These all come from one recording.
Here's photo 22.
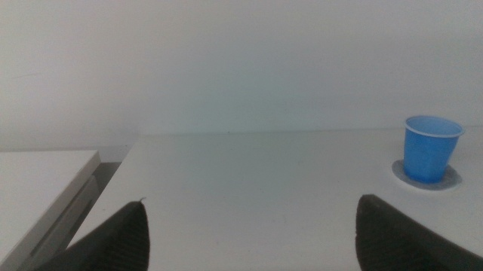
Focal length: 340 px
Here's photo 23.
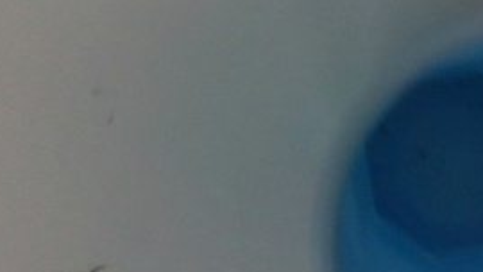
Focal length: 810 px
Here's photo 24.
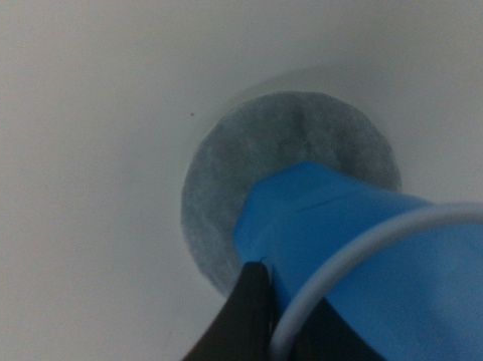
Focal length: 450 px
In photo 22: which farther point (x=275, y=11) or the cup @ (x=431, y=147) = Point (x=275, y=11).
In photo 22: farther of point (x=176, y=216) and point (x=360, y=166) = Point (x=360, y=166).
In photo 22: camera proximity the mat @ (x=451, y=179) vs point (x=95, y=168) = The mat @ (x=451, y=179).
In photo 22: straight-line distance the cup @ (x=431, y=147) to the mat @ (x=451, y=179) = 7.0 centimeters.
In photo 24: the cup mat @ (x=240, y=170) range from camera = 18.6 centimeters.
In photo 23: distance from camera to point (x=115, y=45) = 20.5 centimeters.
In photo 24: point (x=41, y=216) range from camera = 17.8 centimeters.
